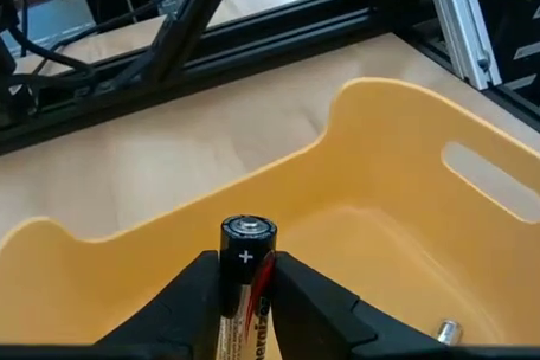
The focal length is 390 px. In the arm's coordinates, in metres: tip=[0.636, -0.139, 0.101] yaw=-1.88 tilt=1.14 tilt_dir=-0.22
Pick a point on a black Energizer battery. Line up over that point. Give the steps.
Black Energizer battery: pixel (244, 294)
Where the gripper would land: (251, 267)
Error right in the picture ≈ -0.002 m
Error up in the picture ≈ -0.012 m
Picture right, in the arm's axes = (cos(yaw), sin(yaw)) = (cos(-1.88), sin(-1.88)) = (-0.304, -0.953)
Picture up, in the arm's axes = (-sin(yaw), cos(yaw)) = (0.953, -0.304)
Move = error right · picture right + error up · picture up = -0.002 · (-0.304, -0.953) + (-0.012) · (0.953, -0.304) = (-0.011, 0.006) m
Goal = tip + move = (0.636, -0.139) + (-0.011, 0.006) = (0.625, -0.133) m
Length of the move = √((-0.011)² + 0.006²) = 0.013 m
Already lined up (within 0.02 m)? 0.013 < 0.02, so yes
